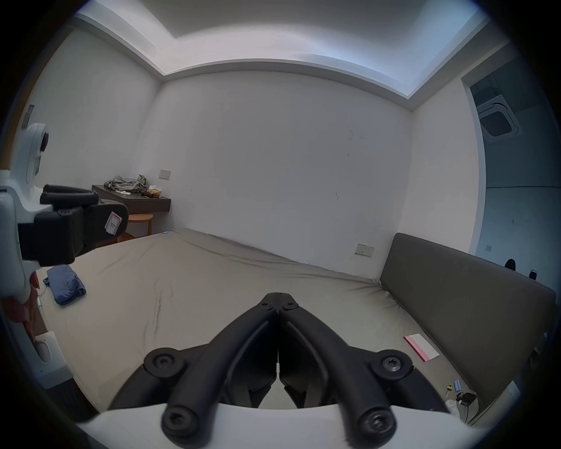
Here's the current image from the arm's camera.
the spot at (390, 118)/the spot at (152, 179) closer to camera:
The spot at (390, 118)
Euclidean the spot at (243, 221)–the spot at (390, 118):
1.79 m
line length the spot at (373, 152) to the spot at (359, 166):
0.21 m
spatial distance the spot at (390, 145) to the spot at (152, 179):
2.59 m
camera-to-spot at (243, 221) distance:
1.46 m
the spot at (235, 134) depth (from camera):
1.38 m
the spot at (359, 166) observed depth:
1.31 m
